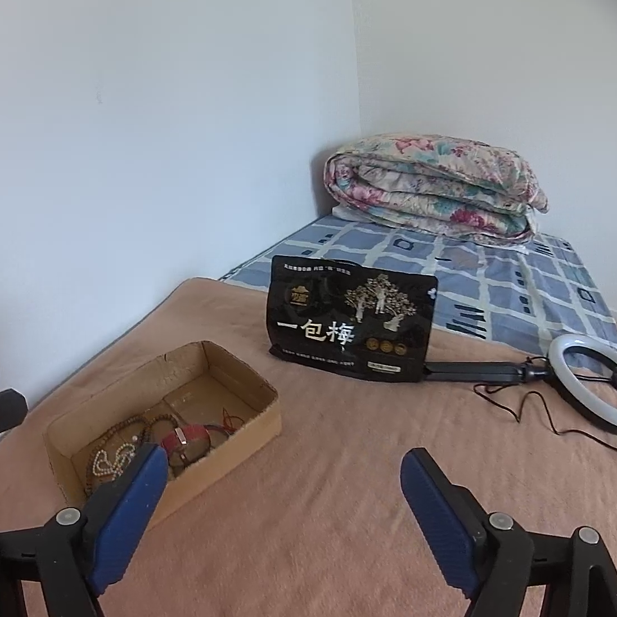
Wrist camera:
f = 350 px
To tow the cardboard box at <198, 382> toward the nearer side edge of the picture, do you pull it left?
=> yes
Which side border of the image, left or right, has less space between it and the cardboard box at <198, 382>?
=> left
